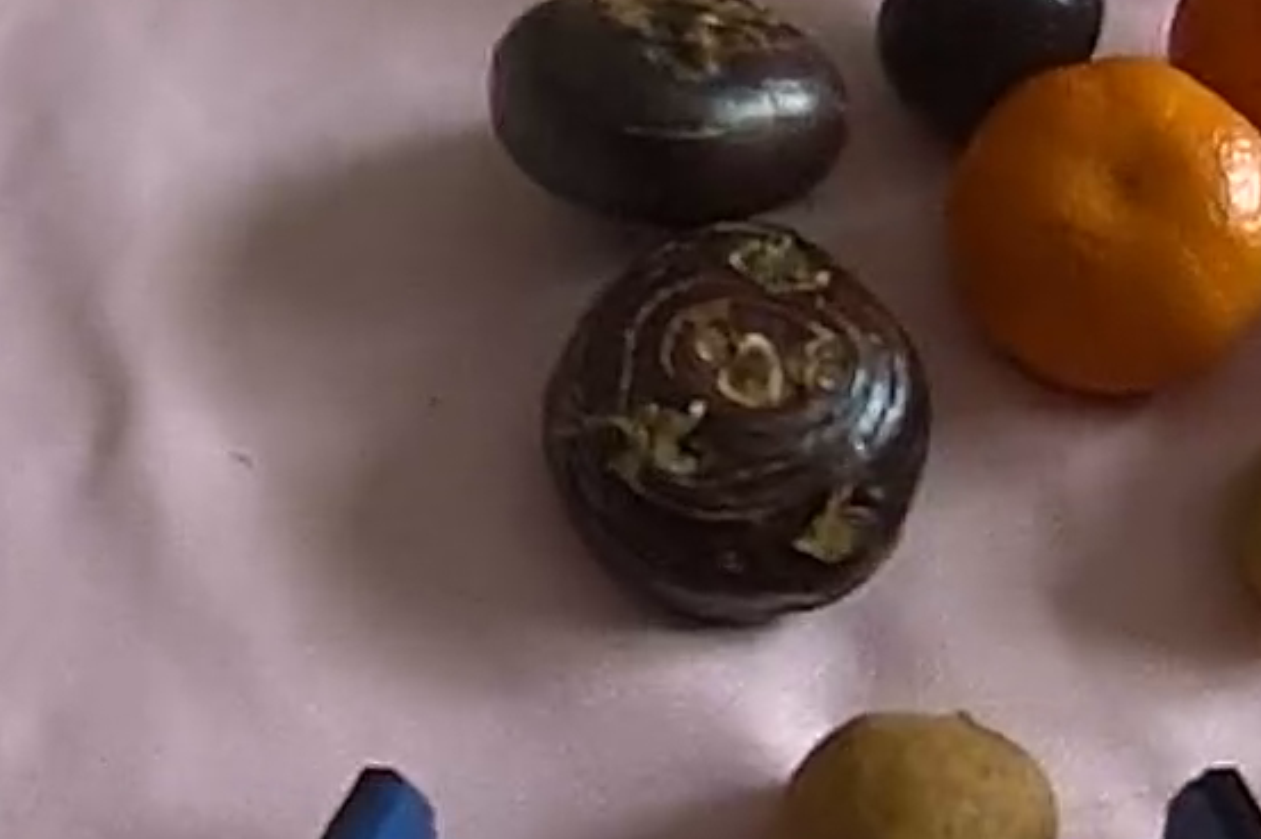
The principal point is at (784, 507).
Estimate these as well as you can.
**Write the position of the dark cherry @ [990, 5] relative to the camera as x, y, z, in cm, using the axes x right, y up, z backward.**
[2.3, 5.0, -16.0]

